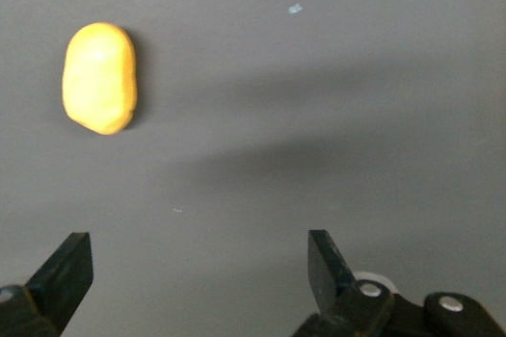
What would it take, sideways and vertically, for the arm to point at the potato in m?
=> Left by 0.093 m, up by 0.080 m
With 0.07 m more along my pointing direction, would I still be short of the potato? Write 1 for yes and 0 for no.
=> 1
